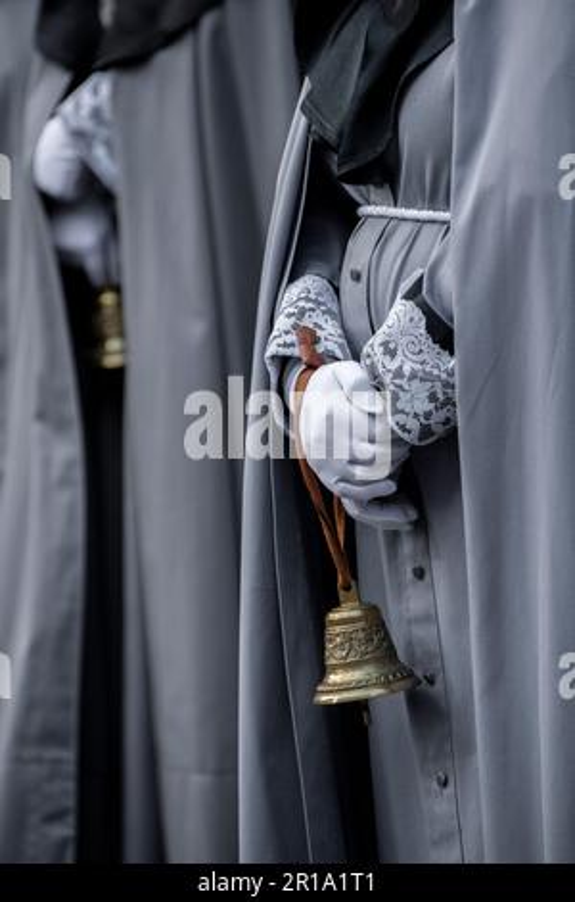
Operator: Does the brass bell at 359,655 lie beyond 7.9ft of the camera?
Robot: Nope
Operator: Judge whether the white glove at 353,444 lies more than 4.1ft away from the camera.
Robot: Yep
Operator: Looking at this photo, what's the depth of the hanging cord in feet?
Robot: About 6.1ft
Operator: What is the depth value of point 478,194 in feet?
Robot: About 5.5ft
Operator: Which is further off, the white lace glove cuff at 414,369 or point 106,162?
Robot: Point 106,162
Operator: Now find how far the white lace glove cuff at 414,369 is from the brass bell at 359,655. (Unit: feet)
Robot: About 0.8ft
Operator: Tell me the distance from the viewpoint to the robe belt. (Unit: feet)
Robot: About 6.0ft
